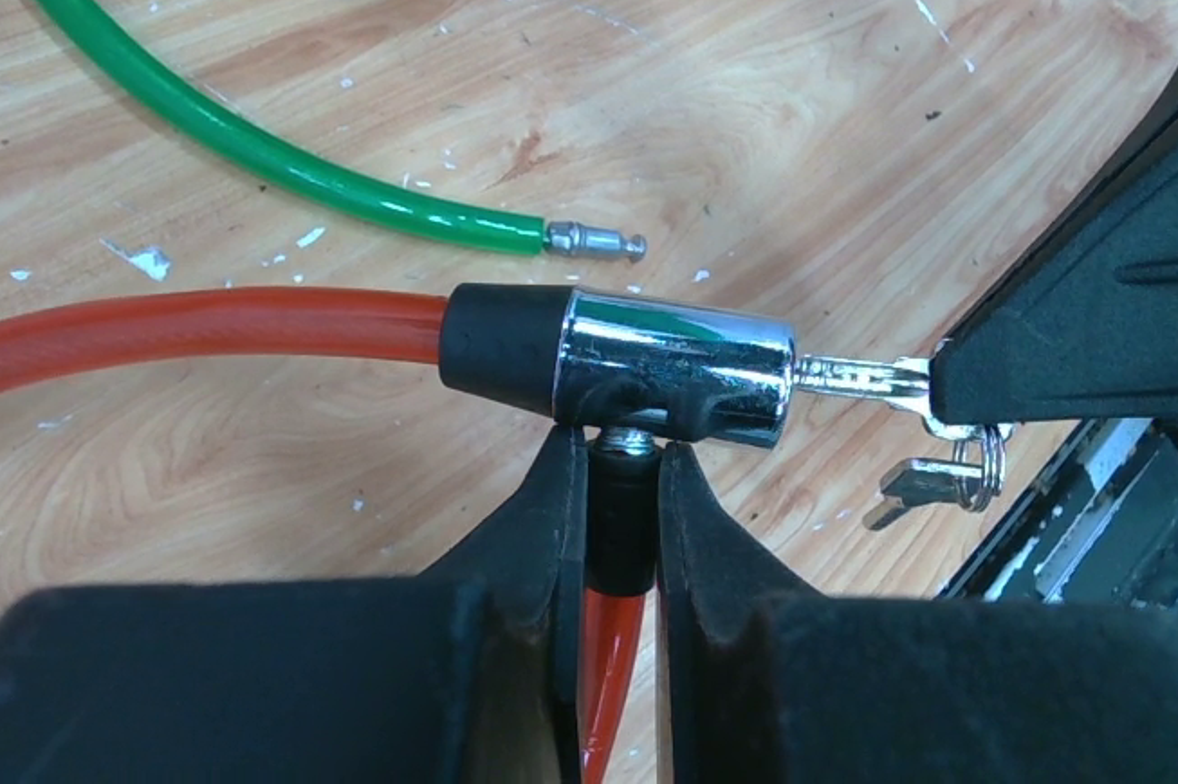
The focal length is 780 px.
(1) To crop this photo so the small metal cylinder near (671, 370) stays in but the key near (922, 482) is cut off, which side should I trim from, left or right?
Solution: right
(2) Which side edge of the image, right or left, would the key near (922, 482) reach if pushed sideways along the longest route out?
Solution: left
